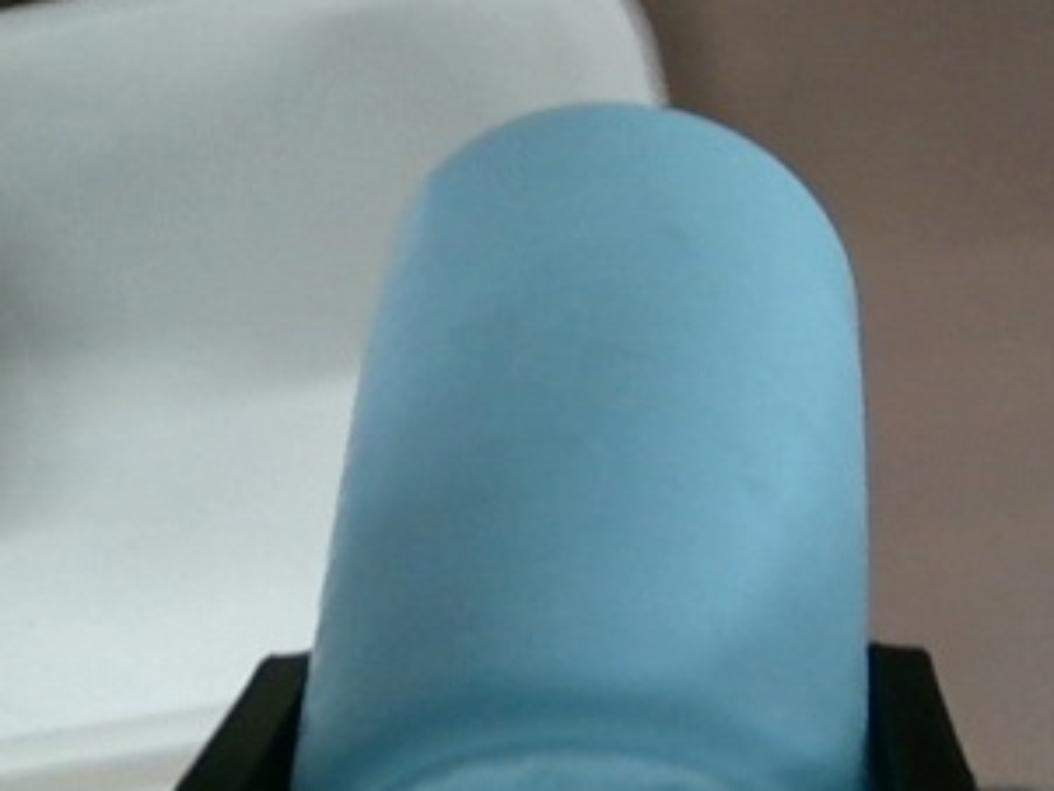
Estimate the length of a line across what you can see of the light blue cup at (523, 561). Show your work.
True span ≈ 6.0 cm
Endpoints: (330, 561), (866, 561)
Span in pixels = 866 − 330 = 536 px
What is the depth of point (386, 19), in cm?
27.4
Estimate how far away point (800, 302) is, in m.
0.18
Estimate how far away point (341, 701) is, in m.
0.13
